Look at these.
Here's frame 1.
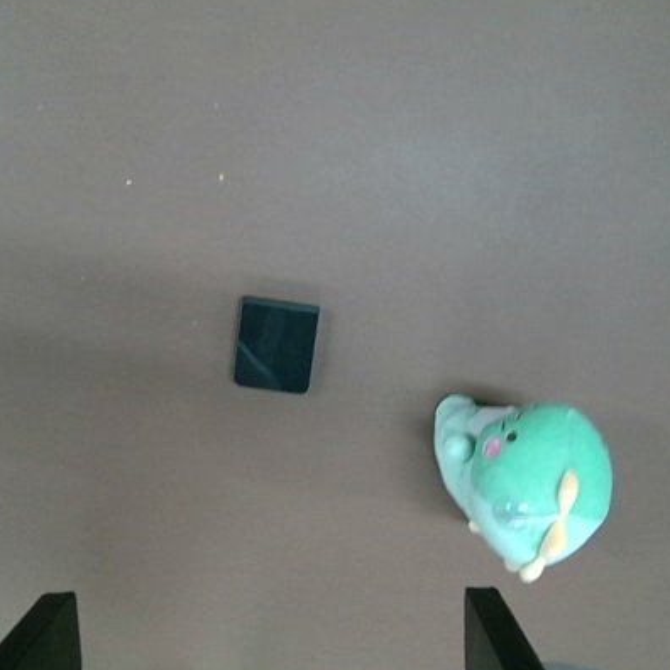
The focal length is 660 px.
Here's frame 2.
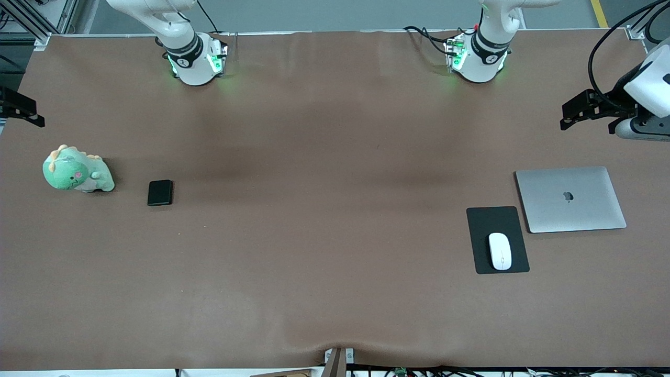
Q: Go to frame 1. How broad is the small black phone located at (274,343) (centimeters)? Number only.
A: 7.5
